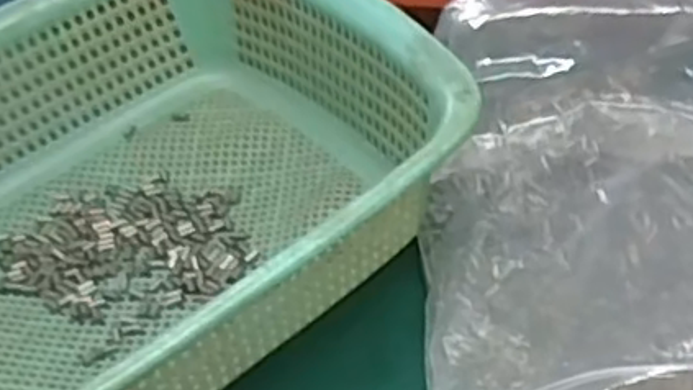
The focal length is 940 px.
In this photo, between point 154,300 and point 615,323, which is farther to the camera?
point 154,300

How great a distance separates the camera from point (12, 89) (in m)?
0.48

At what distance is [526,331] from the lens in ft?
1.27

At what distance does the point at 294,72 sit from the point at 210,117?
51 millimetres

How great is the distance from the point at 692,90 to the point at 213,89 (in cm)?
24.9

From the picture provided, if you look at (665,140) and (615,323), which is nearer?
(615,323)

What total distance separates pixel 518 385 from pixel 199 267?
0.16 m

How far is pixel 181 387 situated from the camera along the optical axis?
1.163 feet

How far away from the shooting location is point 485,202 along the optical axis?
432 millimetres

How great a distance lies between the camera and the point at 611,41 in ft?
1.56

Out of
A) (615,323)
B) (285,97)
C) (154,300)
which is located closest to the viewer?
(615,323)

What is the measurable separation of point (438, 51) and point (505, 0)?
7.1 cm

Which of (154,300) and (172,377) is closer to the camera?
(172,377)

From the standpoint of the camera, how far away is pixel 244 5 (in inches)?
19.58

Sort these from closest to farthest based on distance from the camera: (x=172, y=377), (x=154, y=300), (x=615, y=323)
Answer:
(x=172, y=377), (x=615, y=323), (x=154, y=300)

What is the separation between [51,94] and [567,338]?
28.6 centimetres

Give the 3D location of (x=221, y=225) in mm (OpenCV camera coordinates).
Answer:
(-59, 15, 458)

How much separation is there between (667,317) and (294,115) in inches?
8.45

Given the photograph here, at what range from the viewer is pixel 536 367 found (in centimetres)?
37.3

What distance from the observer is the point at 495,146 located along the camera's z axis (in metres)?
0.46

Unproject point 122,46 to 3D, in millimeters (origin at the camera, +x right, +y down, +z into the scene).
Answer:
(-114, -75, 503)

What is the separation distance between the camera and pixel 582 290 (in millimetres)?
400

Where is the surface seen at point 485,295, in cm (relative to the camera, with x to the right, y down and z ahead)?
(6.0, 4.3, 39.7)
